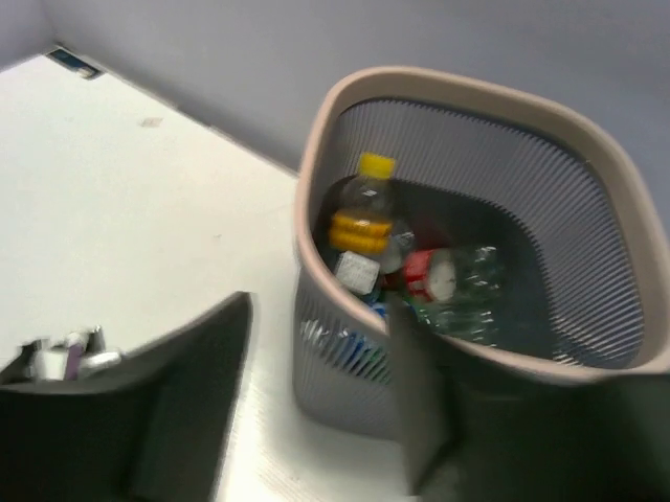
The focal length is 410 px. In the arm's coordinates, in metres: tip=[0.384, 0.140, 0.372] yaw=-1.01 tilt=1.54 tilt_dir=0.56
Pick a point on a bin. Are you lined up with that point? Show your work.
Bin: pixel (489, 151)
Where the gripper would land if lowered straight down: (267, 475)
Gap right in the image ≈ 0.170 m
Gap up in the image ≈ 0.240 m
Image right, in the arm's axes = (cos(yaw), sin(yaw)) = (cos(-1.01), sin(-1.01)) = (0.532, -0.847)
Image up, in the arm's axes = (-sin(yaw), cos(yaw)) = (0.847, 0.532)
Move = gap right · image right + gap up · image up = 0.170 · (0.532, -0.847) + 0.240 · (0.847, 0.532) = (0.294, -0.016) m
New position = tip + move = (0.384, 0.140) + (0.294, -0.016) = (0.678, 0.124) m
Distance to move = √(0.294² + (-0.016)²) = 0.294 m
Lined up (within 0.02 m)? 0.294 ≥ 0.02, so no
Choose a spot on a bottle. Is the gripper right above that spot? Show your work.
Bottle: pixel (361, 224)
Where the gripper would land if lowered straight down: (267, 475)
Gap right in the image ≈ 0.058 m
Gap up in the image ≈ 0.180 m
Image right, in the arm's axes = (cos(yaw), sin(yaw)) = (cos(-1.01), sin(-1.01)) = (0.532, -0.847)
Image up, in the arm's axes = (-sin(yaw), cos(yaw)) = (0.847, 0.532)
Move = gap right · image right + gap up · image up = 0.058 · (0.532, -0.847) + 0.180 · (0.847, 0.532) = (0.183, 0.047) m
New position = tip + move = (0.384, 0.140) + (0.183, 0.047) = (0.567, 0.187) m
Distance to move = √(0.183² + 0.047²) = 0.189 m
Lined up (within 0.02 m)? 0.189 ≥ 0.02, so no
